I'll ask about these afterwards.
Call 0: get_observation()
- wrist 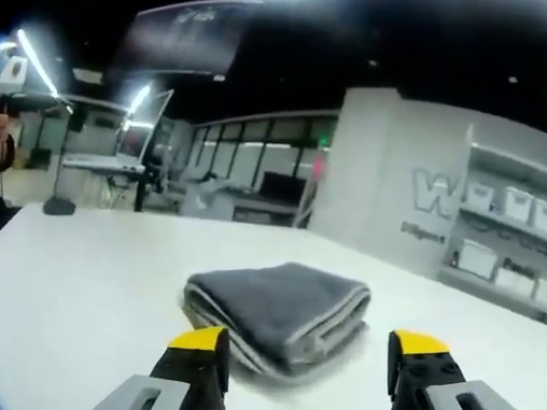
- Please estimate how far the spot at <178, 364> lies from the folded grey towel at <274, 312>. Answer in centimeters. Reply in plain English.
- They're about 14.0 cm apart.
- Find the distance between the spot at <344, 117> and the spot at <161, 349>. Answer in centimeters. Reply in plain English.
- About 310.9 cm apart.
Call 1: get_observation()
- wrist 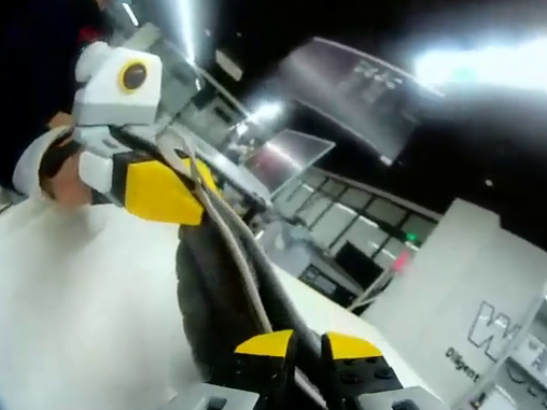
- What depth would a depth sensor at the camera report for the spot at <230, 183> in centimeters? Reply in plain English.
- Depth: 55.8 cm.
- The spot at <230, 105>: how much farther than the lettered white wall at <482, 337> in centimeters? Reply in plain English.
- 416.9 cm.
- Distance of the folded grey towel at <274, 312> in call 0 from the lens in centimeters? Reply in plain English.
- The camera is 19.7 cm from the folded grey towel at <274, 312> in call 0.
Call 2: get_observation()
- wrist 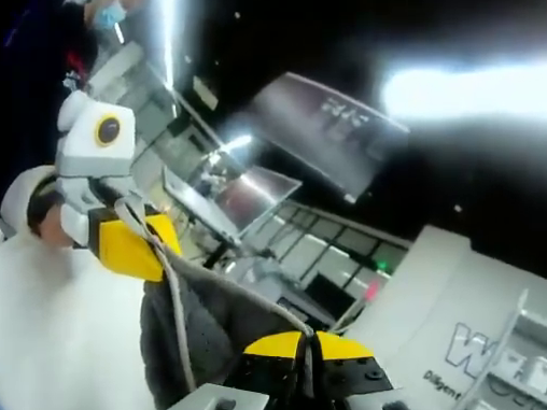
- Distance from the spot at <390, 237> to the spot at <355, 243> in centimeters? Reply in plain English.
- Estimated: 74.1 cm.
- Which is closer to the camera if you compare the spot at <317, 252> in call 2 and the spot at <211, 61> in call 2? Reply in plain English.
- Should be the spot at <211, 61> in call 2.
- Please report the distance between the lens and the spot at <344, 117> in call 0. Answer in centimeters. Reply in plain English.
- I'd say 278.4 cm.
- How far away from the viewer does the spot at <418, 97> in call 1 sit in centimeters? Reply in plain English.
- Depth: 55.2 cm.
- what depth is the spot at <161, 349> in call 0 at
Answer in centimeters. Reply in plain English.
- The camera is 16.1 cm from the spot at <161, 349> in call 0.
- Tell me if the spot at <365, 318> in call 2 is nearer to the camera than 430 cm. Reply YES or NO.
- YES.
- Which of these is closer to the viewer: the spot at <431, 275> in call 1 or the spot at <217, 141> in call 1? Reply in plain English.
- It looks like the spot at <431, 275> in call 1 is nearer.
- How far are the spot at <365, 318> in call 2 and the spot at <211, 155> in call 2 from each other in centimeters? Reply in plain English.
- Close to 480.0 cm.
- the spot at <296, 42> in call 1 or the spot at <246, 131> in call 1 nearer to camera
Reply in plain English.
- The spot at <296, 42> in call 1, I think.
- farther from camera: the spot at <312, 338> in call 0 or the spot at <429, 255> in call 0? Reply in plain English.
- The spot at <429, 255> in call 0 lies farther out.
